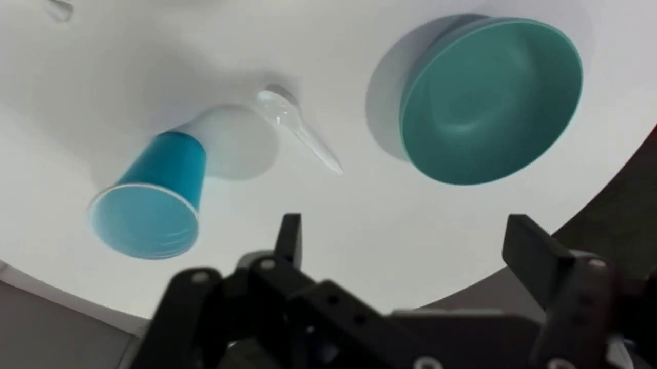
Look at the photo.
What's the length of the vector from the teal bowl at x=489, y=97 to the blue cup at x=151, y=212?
36.0 cm
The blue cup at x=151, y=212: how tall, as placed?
12.8 cm
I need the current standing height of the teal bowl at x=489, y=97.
5.4 cm
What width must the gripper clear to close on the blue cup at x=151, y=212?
8.3 cm
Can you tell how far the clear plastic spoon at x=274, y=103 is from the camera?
39.1 cm
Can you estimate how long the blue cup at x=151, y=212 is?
12.4 cm
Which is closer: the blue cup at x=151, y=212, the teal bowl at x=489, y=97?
the blue cup
